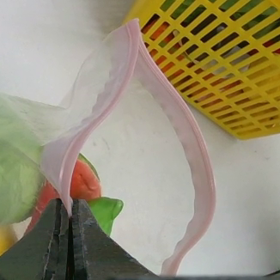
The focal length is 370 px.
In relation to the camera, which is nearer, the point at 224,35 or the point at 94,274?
the point at 94,274

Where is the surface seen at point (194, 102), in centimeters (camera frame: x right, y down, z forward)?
(7.3, -5.2, 55.2)

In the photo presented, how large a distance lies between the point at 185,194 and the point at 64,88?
22.1 centimetres

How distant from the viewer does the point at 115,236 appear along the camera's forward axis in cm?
44.9

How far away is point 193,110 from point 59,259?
498 mm

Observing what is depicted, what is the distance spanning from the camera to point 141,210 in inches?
18.90

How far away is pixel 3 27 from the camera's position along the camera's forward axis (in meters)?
0.458

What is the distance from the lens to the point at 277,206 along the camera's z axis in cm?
62.0

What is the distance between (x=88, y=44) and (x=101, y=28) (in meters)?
0.039

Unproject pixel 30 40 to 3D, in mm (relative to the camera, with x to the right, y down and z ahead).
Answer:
(-146, -131, 473)

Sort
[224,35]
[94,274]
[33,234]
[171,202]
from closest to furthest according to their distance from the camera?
[94,274] → [33,234] → [224,35] → [171,202]

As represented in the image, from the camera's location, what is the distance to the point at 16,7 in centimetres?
47.8

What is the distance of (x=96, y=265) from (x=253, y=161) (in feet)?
1.879

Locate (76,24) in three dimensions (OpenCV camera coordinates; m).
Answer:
(-0.092, -0.162, 0.520)

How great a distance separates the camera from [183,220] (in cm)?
51.1

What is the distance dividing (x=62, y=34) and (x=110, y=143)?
0.166 metres

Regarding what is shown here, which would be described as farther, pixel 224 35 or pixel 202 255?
pixel 202 255

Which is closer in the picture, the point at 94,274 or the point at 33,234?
the point at 94,274

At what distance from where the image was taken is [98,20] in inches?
21.39

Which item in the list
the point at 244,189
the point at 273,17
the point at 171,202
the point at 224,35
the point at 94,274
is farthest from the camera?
the point at 244,189

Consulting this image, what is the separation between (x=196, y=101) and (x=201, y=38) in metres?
0.127

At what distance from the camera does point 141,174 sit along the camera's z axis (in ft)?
1.630

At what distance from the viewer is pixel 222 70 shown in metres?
0.475
